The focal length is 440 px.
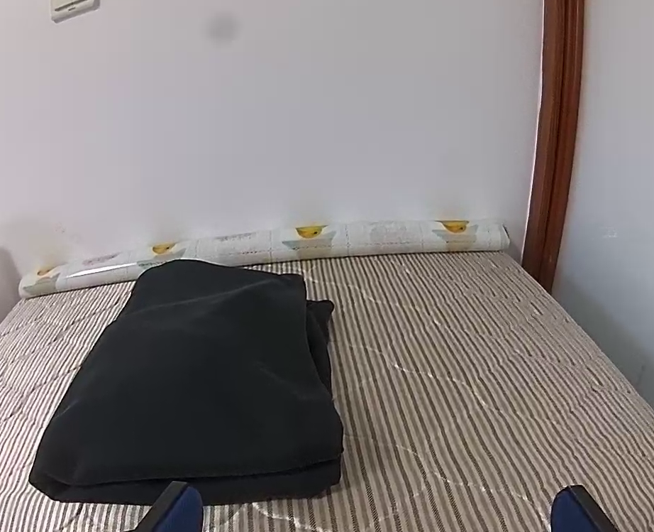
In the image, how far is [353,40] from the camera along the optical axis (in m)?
0.64

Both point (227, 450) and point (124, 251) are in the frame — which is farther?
point (124, 251)

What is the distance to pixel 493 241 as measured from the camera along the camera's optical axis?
733 mm

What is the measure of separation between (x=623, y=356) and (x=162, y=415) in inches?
25.45

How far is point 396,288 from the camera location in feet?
2.08

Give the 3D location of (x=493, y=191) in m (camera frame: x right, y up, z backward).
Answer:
(0.294, 0.144, -0.757)

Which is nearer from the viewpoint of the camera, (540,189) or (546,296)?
(546,296)

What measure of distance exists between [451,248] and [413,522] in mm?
516

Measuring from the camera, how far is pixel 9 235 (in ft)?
2.27

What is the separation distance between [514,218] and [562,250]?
4.27 inches

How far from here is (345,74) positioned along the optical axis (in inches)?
26.16

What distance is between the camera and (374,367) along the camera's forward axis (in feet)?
1.54

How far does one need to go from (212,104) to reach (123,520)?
59.0 cm

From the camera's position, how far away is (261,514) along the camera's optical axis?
0.30 metres

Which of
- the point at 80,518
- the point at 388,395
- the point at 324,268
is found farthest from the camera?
the point at 324,268

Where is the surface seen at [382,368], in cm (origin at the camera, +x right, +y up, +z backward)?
(6.0, -11.0, -46.5)

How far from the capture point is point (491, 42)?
2.135 feet

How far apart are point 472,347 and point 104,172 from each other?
2.097ft

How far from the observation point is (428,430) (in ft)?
1.24

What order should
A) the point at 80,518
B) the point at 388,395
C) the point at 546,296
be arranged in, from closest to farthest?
1. the point at 80,518
2. the point at 388,395
3. the point at 546,296

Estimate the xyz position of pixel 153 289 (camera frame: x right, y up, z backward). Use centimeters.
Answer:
(-22.7, -2.2, -54.9)

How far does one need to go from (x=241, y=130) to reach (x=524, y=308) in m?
0.51
